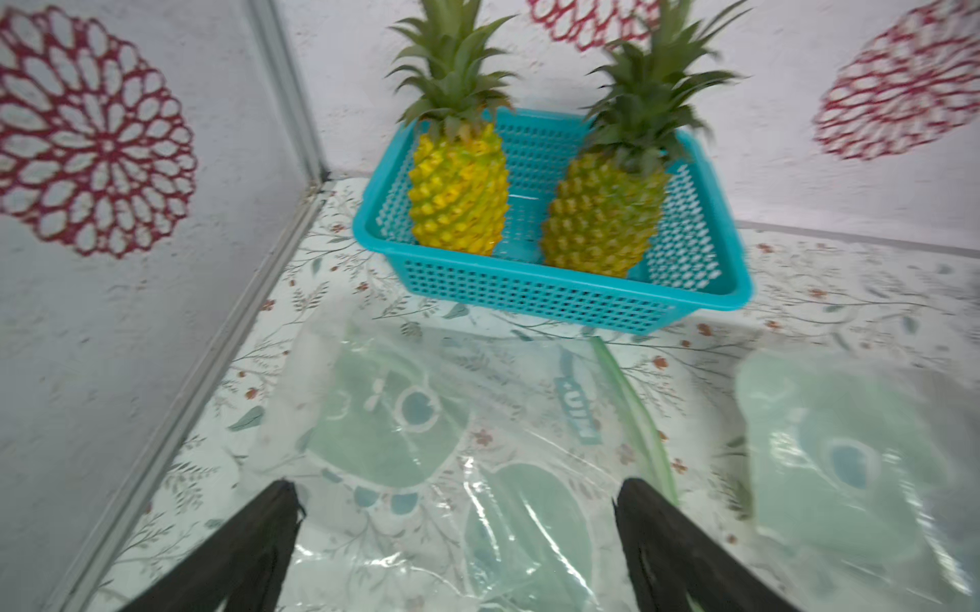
Would the teal label near (573, 400) remain out ahead of the end effector after it moves 0.33 m forward? Write 1 for yes and 0 for no.
0

Checking alignment with the teal label near (573, 400): does the arm go left or right?
right

